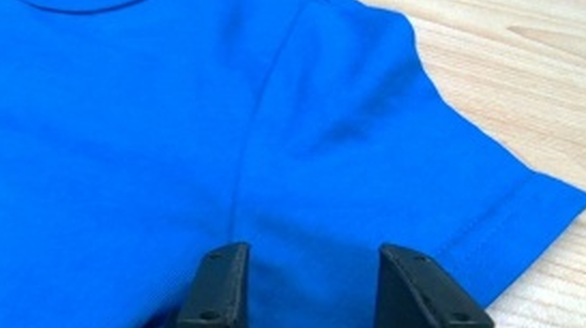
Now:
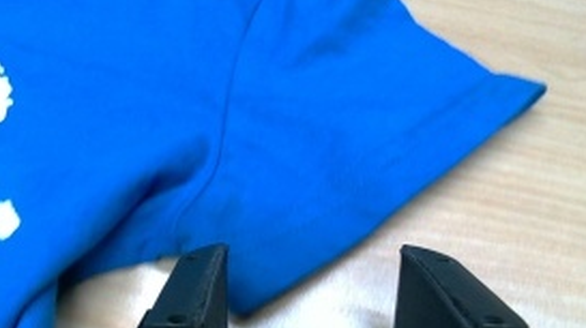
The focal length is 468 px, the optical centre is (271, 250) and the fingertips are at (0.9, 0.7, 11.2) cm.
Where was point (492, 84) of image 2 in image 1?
[533, 186]
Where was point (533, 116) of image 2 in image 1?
[577, 229]
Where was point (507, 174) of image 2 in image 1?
[550, 305]
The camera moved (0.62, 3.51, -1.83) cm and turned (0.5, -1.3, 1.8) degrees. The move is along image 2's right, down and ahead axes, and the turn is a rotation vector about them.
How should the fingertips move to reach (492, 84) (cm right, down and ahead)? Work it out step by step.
Same point in image 1: (533, 186)
Lens distortion: small
Corrected for the turn = (533, 186) rotated by (-0.5, 1.3, -1.8) degrees = (545, 181)
Disparity in y = 181 - 84 = 97 px
Pixels from centre = 181 - 250 = -69 px
Depth = (focal length * move down - pixels from centre * move ahead) / disparity = (468 * 3.51 - (-69) * (-1.83)) / 97 = (1642.68 - 126.27) / 97 = 1516.41 / 97 = 15.6 cm
Right of the camera = (x - centre x) * depth / focal length = (492 - 271) * 15.6 / 468 = 7.4 cm
Down from the camera = (y - centre y) * depth / focal length = (84 - 250) * 15.6 / 468 = -5.5 cm
Offset = (right, down, depth) - fingertips = (7.4, -5.5, 15.6) - (0.9, 0.7, 11.2) = (6.5, -6.2, 4.4) cm
If I closed now, would that point be between the fingertips? no
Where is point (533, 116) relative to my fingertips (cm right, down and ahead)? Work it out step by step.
Same point in image 1: (577, 229)
Lens distortion: small
Corrected for the turn = (577, 229) rotated by (-0.5, 1.3, -1.8) degrees = (591, 223)
Disparity in y = 223 - 116 = 107 px
Pixels from centre = 223 - 250 = -27 px
Depth = (focal length * move down - pixels from centre * move ahead) / disparity = (468 * 3.51 - (-27) * (-1.83)) / 107 = (1642.68 - 49.41) / 107 = 1593.27 / 107 = 14.9 cm
Right of the camera = (x - centre x) * depth / focal length = (533 - 271) * 14.9 / 468 = 8.3 cm
Down from the camera = (y - centre y) * depth / focal length = (116 - 250) * 14.9 / 468 = -4.3 cm
Offset = (right, down, depth) - fingertips = (8.3, -4.3, 14.9) - (0.9, 0.7, 11.2) = (7.4, -5.0, 3.7) cm
If I closed now, would that point be between the fingertips? no
